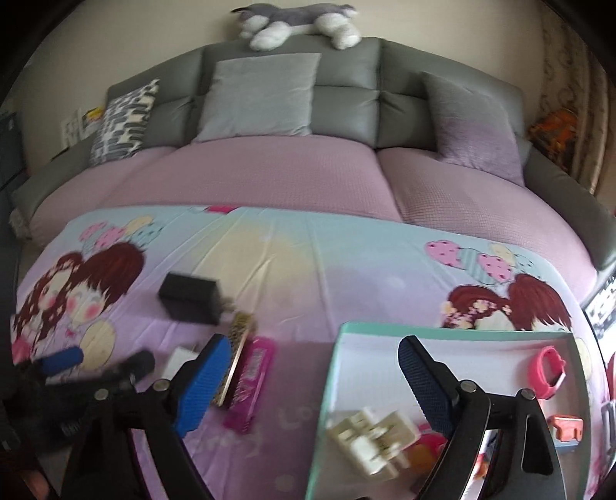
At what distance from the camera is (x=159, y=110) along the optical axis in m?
0.729

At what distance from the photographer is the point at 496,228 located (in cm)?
36.2

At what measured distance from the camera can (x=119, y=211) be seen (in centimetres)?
35.2

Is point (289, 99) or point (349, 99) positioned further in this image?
point (349, 99)

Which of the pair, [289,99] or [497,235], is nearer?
[497,235]

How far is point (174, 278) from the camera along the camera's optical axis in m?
0.185

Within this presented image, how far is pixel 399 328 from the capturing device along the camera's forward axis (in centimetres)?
16.8

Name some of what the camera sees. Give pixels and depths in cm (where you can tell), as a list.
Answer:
- cream plastic block (371, 437): 10.2 cm
- pink watch-like band (553, 371)

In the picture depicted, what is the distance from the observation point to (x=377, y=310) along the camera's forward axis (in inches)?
8.39

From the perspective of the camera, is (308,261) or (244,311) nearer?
(244,311)

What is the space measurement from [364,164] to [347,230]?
1.076ft

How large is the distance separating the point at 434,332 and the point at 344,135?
2.623ft

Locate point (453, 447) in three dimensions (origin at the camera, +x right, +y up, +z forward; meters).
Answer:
(0.039, -0.048, 0.042)

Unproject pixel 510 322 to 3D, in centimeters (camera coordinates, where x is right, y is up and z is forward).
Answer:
(22.8, -5.9, 19.6)

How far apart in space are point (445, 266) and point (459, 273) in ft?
0.066

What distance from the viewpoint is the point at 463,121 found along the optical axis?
21.81 inches

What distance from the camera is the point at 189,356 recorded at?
0.157 m

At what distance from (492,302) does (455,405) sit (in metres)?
0.227
